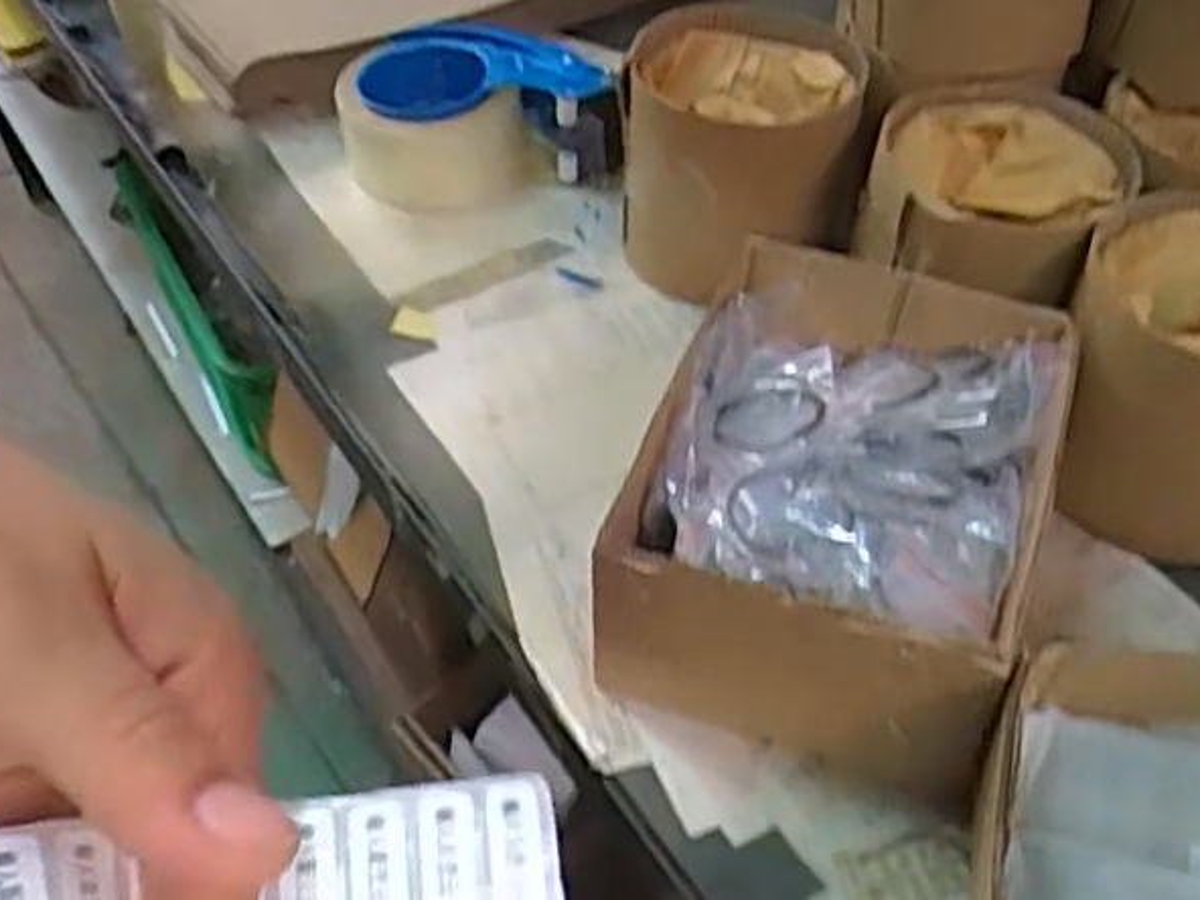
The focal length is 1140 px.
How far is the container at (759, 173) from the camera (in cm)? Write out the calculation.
Edges: (708, 3), (706, 304)
Real size ≈ 16.5 cm
Size in pixels = √((708 − 706)² + (304 − 3)²) = 301 px
Distance = focal length × real size / size in pixels = 1140 × 16.5 / 301 = 62.5 cm
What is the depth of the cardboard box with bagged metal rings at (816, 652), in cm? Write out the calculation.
Edges: (919, 273), (760, 745)
Real size ≈ 20.2 cm
Size in pixels = √((919 − 760)² + (745 − 273)²) = 498 px
Distance = focal length × real size / size in pixels = 1140 × 20.2 / 498 = 46.2 cm
